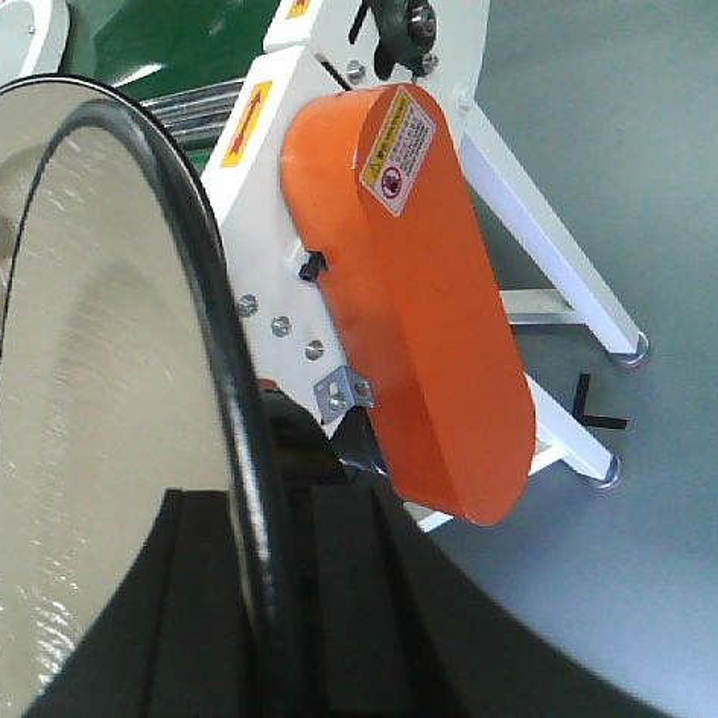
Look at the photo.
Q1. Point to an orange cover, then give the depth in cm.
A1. (x=408, y=291), 59 cm

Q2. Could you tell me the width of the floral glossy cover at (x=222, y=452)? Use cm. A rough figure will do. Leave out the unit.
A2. Can't see any floral glossy cover

